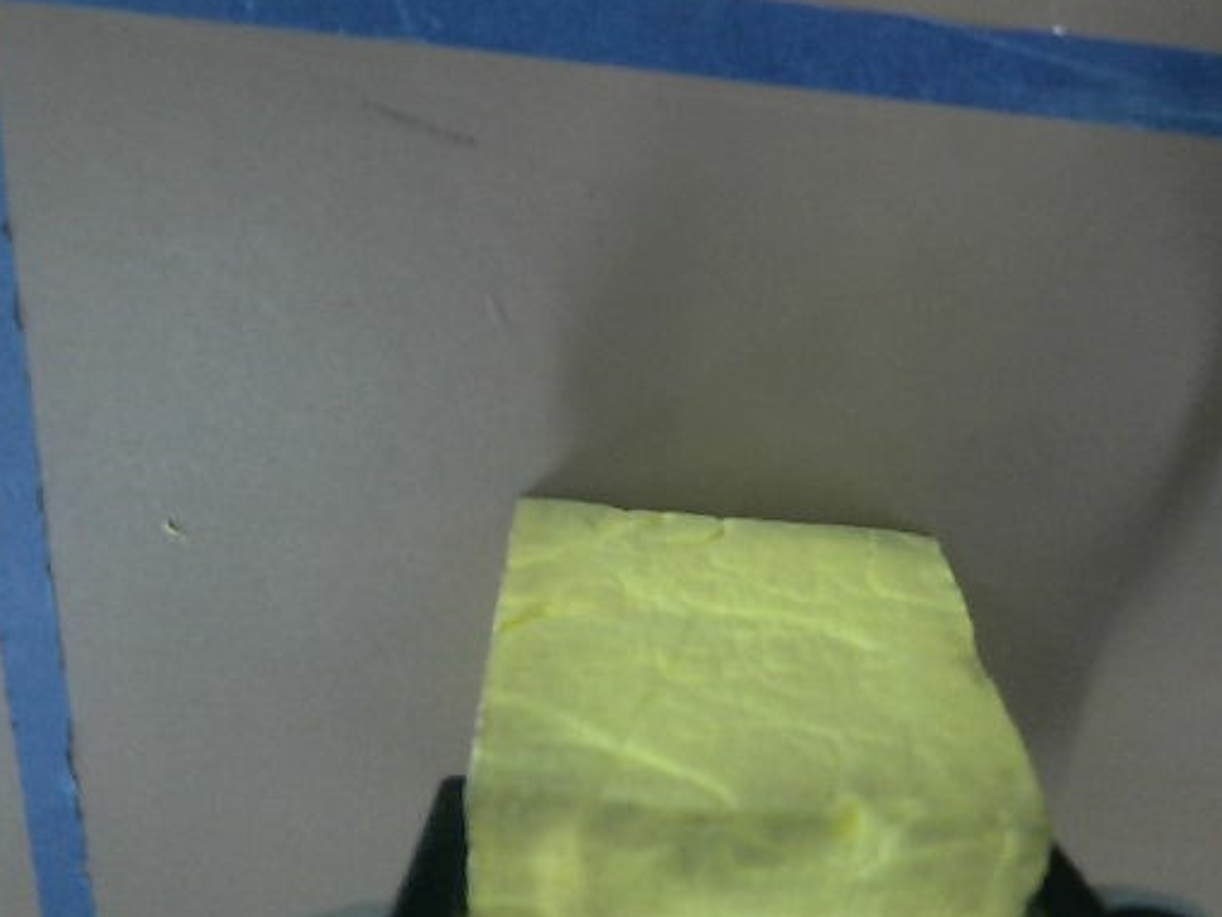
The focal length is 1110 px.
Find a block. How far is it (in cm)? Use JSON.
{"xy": [749, 761], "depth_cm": 11.3}
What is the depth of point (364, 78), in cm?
13.7
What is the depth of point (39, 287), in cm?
15.0
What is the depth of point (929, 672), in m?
0.131
